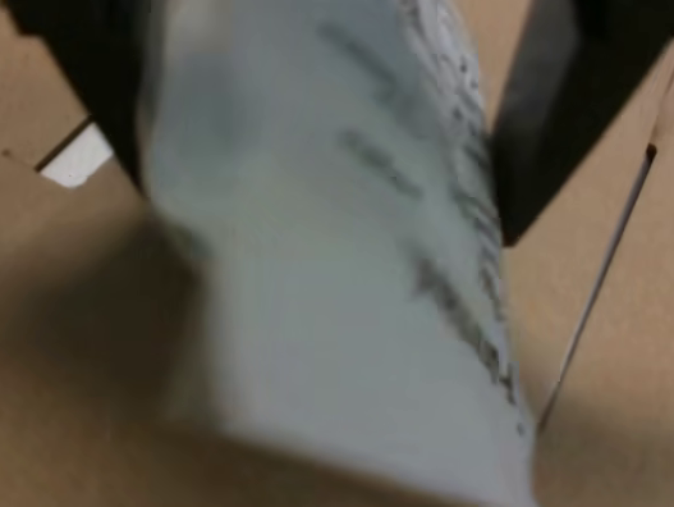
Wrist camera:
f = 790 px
Depth of pixel (x=546, y=231) from the viewer? A rough figure will do. about 129 mm
need distance pixel (x=546, y=231) to pixel (x=51, y=193)
A rough figure will do. about 78 mm
For pixel (x=555, y=283) and pixel (x=507, y=36), whose distance to the camera is larger? pixel (x=507, y=36)
What's the straight distance from pixel (x=507, y=36) over to pixel (x=65, y=174)? A rough figure will do. about 87 mm
